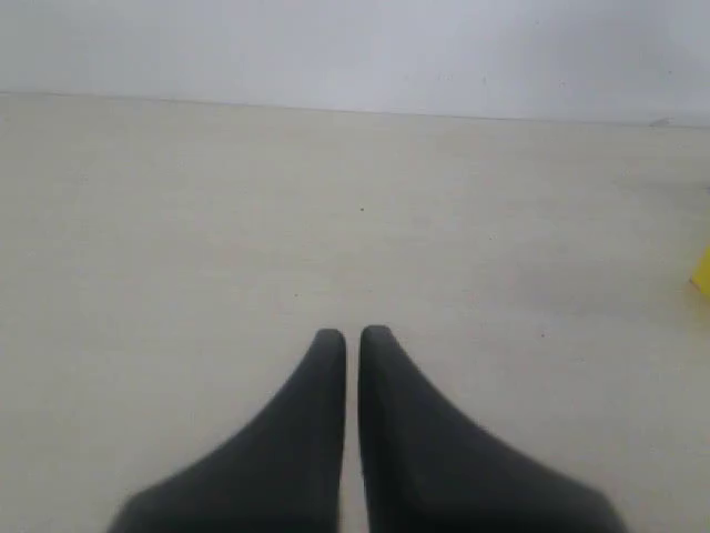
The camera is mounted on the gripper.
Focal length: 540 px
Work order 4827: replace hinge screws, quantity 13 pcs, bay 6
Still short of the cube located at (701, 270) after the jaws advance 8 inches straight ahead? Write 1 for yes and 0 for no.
1
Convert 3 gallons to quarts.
12 quarts
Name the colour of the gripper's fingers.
Dark grey or black
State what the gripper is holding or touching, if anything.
The gripper isn't holding anything.
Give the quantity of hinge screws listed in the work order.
13 pcs
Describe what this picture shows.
Two dark gripper fingers reach over a mostly bare, pale surface, with part of a yellow object at the right edge and a whitish strip along the top.
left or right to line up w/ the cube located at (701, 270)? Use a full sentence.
The lateral correction needed for the cube located at (701, 270) is to the right.
